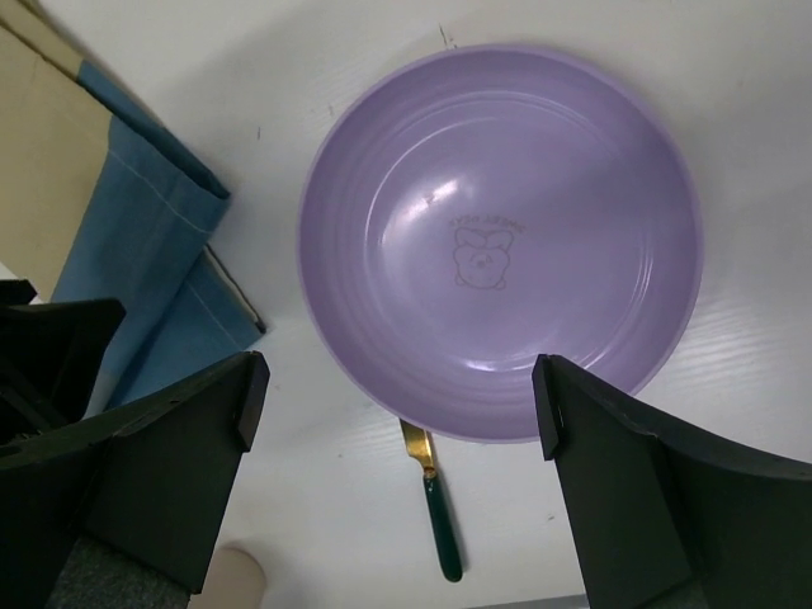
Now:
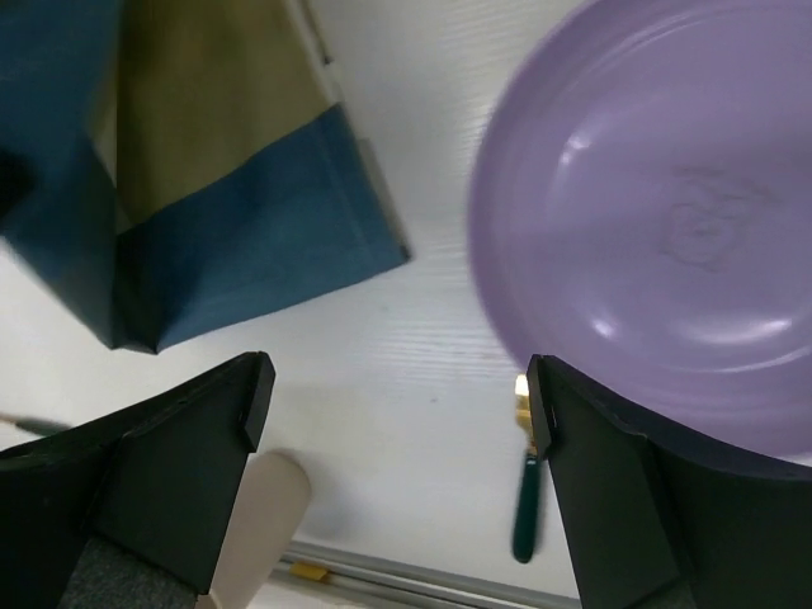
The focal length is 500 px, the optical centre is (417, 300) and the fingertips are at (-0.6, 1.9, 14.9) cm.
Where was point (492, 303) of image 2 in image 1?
[348, 362]
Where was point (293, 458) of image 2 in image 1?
[242, 549]
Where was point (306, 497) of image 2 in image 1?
[262, 586]
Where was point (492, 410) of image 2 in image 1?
[386, 451]
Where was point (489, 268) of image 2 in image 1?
[332, 330]
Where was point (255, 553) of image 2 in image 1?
out of view
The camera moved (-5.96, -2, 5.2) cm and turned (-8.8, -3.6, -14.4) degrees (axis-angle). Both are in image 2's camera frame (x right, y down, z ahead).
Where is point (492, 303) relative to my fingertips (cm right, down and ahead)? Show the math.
Same point in image 1: (348, 362)
Lens distortion: small
Corrected for the turn = (348, 362) rotated by (8.8, 3.6, 14.4) degrees = (376, 271)
Parallax in x = 376 − 492 = -116 px
Pixels from centre = 376 − 417 = -41 px
Depth = (focal length × move right − pixels from centre × move ahead) ÷ parallax = (500 × (-5.96) − (-41) × 5.2) ÷ (-116) = (-2980 − (-213.2)) ÷ (-116) = -2766.8 ÷ (-116) = 23.9 cm
Right of the camera = (x − centre x) × depth ÷ focal length = (492 − 417) × 23.9 ÷ 500 = 3.6 cm
Down from the camera = (y − centre y) × depth ÷ focal length = (303 − 300) × 23.9 ÷ 500 = 0.1 cm
From the fingertips = (right, down, depth) − fingertips = (3.6, 0.1, 23.9) − (-0.6, 1.9, 14.9) = (4.2, -1.8, 9.0) cm
Between the fingers? no
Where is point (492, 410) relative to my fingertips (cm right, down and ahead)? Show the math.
Same point in image 1: (386, 451)
Lens distortion: small
Corrected for the turn = (386, 451) rotated by (8.8, 3.6, 14.4) degrees = (392, 363)
Parallax in x = 392 − 492 = -100 px
Pixels from centre = 392 − 417 = -25 px
Depth = (focal length × move right − pixels from centre × move ahead) ÷ parallax = (500 × (-5.96) − (-25) × 5.2) ÷ (-100) = (-2980 − (-130)) ÷ (-100) = -2850 ÷ (-100) = 28.5 cm
Right of the camera = (x − centre x) × depth ÷ focal length = (492 − 417) × 28.5 ÷ 500 = 4.3 cm
Down from the camera = (y − centre y) × depth ÷ focal length = (410 − 300) × 28.5 ÷ 500 = 6.3 cm
From the fingertips = (right, down, depth) − fingertips = (4.3, 6.3, 28.5) − (-0.6, 1.9, 14.9) = (4.9, 4.4, 13.6) cm
Between the fingers? no
